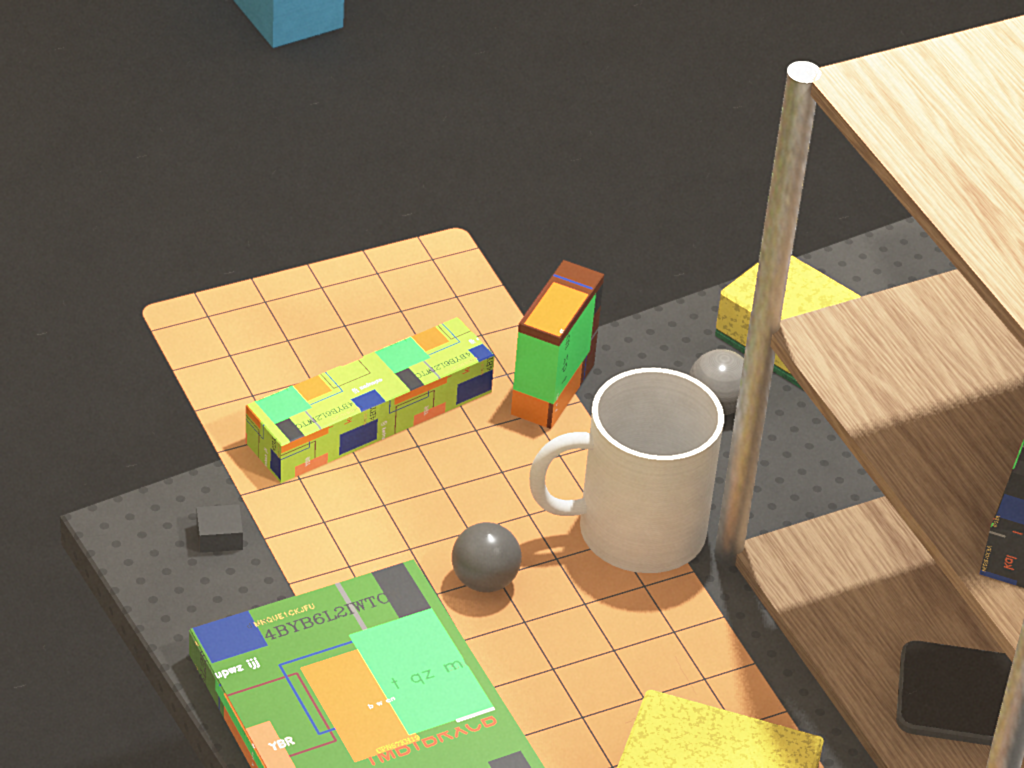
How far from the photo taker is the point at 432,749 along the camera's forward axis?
1.831 metres

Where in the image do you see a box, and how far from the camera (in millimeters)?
[556,344], 2010 millimeters

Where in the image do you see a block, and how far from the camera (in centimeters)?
[219,528], 195.8 centimeters

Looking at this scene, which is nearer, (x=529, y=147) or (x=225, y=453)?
(x=225, y=453)

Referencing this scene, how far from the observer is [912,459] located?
70.16 inches

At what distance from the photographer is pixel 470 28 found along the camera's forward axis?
3.475 metres

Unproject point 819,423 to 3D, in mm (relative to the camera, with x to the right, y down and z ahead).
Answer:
(200, 26, 2081)

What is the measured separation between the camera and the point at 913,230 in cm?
222.9

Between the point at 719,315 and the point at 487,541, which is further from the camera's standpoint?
the point at 719,315

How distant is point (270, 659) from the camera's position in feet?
6.147

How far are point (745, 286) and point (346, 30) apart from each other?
55.99 inches

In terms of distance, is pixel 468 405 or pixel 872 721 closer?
pixel 872 721

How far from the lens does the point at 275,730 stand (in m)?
1.834

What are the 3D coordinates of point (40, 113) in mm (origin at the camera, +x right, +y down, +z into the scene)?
(-491, -281, 3323)

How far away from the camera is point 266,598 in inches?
76.36

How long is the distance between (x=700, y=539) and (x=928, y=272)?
326mm

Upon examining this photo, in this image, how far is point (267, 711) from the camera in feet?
6.051

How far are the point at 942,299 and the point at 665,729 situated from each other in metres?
0.301

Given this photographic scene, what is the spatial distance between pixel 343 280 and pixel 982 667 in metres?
0.522
